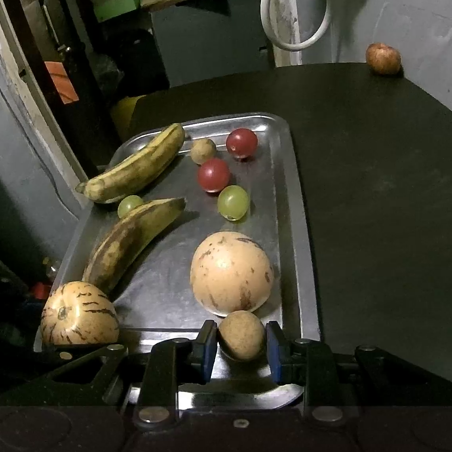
By true physical size, the smaller of the lone brownish fruit at (x=382, y=58) and the small brown fruit at (x=241, y=335) is the small brown fruit.
Carrying the lone brownish fruit at (x=382, y=58) to the pale round melon means a horizontal move to the left in the frame.
Toward the pale round melon, the lone brownish fruit at (x=382, y=58) must move in the image in this vertical direction: down.
toward the lone brownish fruit at (x=382, y=58), the camera-relative depth direction for the small brown fruit at (x=241, y=335): farther
Sliding the small brown fruit at (x=241, y=335) over to the metal tray at (x=297, y=230) would move it in the image in this vertical direction: up.
direction to move the lone brownish fruit at (x=382, y=58) to reach the small brown fruit at (x=241, y=335), left or right: left
The lone brownish fruit at (x=382, y=58), as compared with the metal tray at (x=297, y=230), is found further to the right in the image.
